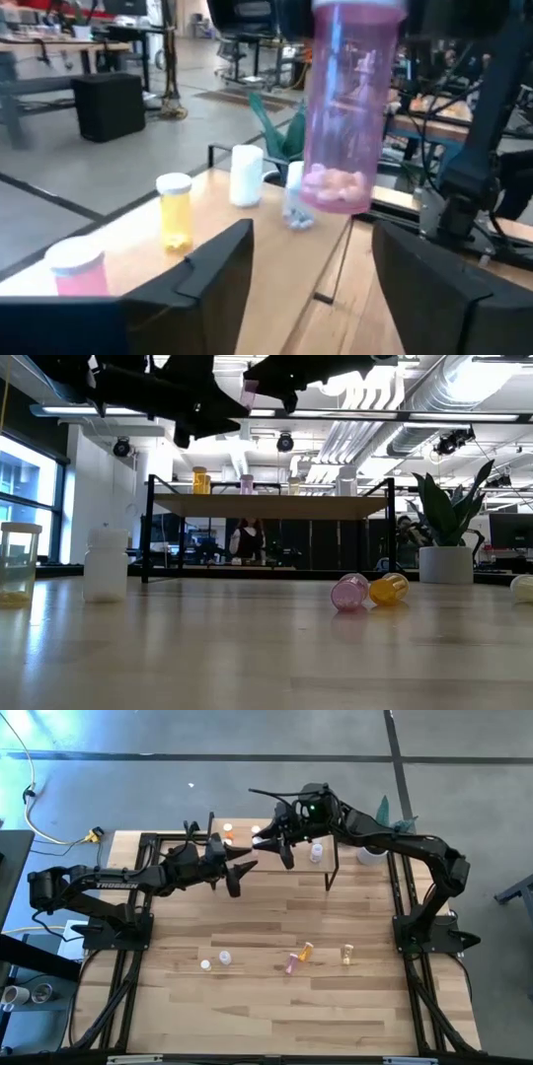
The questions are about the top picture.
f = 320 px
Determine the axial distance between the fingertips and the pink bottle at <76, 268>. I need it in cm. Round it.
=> It's 4 centimeters.
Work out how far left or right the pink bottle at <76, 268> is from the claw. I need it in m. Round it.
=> Probably 0.12 meters to the left.
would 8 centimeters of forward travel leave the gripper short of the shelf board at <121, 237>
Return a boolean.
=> true
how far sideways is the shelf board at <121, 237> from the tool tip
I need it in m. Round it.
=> 0.16 meters to the left, more or less.
